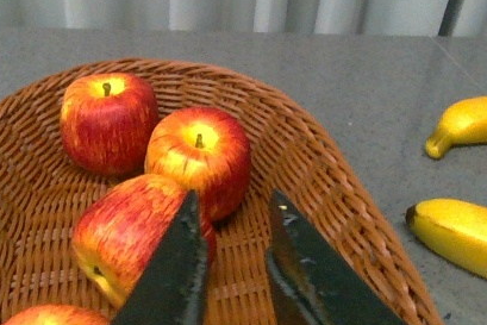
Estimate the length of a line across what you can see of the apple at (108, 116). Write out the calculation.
Real size ≈ 7.2 cm
Endpoints: (108, 73), (108, 175)
Size in the image = 175 - 73 = 102 px
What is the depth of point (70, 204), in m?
0.327
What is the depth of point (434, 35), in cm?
61.8
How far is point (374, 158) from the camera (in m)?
0.394
